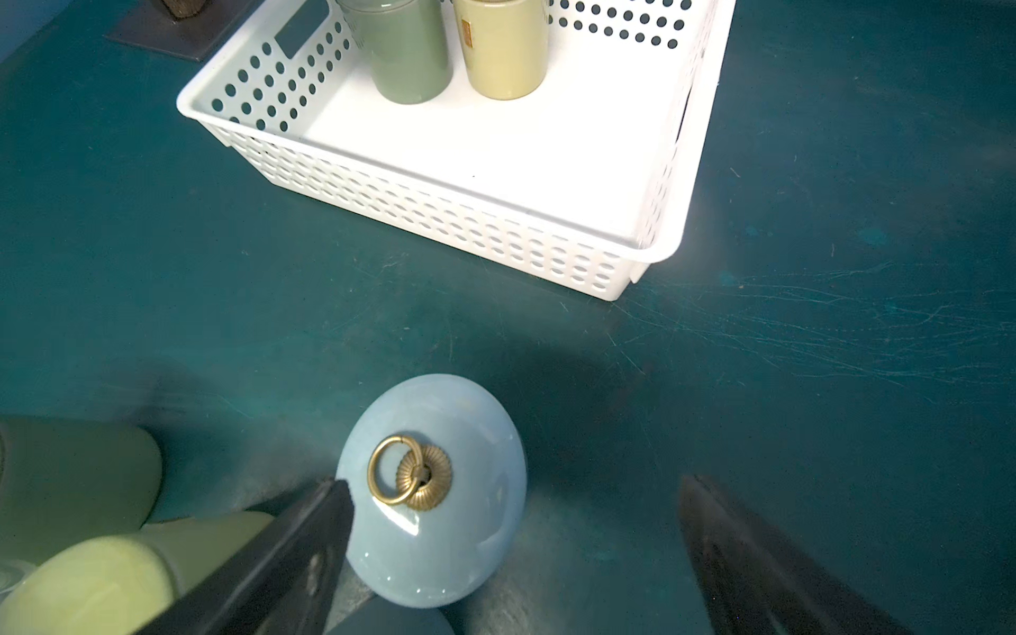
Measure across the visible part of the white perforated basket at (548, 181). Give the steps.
True size ≈ 33.4 cm
Opposite edges: (236, 150), (701, 150)
Size in the image = 701 - 236 = 465 px
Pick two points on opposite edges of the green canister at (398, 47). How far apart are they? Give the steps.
True size ≈ 7.2 cm
Opposite edges: (363, 54), (446, 39)
Size in the image = √((446 - 363)² + (54 - 39)²) = 84 px
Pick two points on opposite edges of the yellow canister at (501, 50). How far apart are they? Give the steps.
True size ≈ 7.4 cm
Opposite edges: (462, 50), (547, 50)
Size in the image = 547 - 462 = 85 px
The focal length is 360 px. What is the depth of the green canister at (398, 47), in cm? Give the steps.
Depth = focal length × true size / size in the image = 360 × 7.2 / 84 = 30.9 cm
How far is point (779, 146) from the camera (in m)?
0.31
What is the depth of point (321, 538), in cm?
8.4
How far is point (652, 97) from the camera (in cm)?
33.8
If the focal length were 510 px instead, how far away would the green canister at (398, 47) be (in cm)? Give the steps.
Depth = focal length × true size / size in the image = 510 × 7.2 / 84 = 43.7 cm
